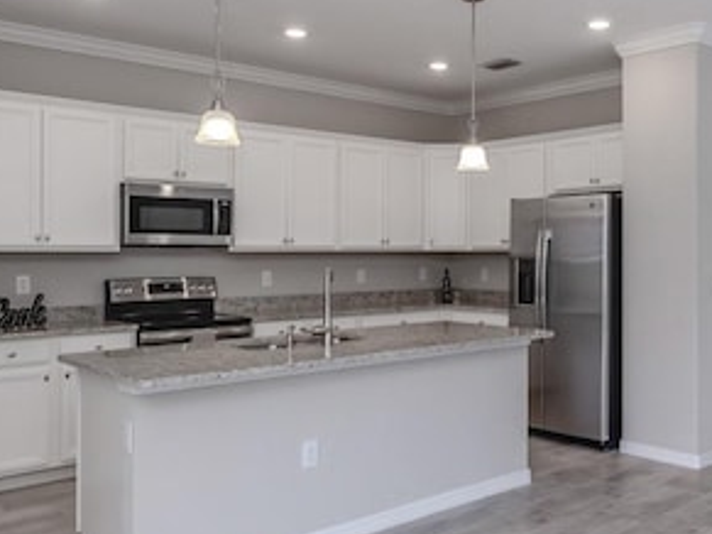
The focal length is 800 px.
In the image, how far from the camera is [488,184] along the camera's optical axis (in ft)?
21.6

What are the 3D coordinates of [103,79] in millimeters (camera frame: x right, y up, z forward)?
(-1631, 1243, 5800)

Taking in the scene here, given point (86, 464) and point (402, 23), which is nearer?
point (86, 464)

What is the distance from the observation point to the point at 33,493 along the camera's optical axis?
4.87m

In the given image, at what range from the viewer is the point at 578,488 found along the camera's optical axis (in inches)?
174

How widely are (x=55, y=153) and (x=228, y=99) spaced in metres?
1.49

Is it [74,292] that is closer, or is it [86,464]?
[86,464]

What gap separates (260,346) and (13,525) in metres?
1.57

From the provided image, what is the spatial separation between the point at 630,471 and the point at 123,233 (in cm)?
350

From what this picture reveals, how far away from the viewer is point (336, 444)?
12.4 feet

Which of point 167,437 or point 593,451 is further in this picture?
point 593,451

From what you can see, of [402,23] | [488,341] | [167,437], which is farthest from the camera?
[402,23]

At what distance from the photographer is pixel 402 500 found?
4011 mm

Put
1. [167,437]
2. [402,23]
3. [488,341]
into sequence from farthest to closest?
[402,23] > [488,341] > [167,437]

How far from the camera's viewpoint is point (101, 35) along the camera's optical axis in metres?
5.58

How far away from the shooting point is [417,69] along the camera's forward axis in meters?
6.19

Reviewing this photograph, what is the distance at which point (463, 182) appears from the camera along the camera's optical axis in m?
6.76

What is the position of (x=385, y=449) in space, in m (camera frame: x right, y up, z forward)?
(0.16, -0.90, 3.95)

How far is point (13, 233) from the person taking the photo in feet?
16.6

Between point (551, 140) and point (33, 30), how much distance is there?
3527 millimetres

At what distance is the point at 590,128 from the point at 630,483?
2672mm

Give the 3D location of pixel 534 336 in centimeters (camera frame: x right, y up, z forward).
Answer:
(101, -39, 440)

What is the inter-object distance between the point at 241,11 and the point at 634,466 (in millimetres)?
3635
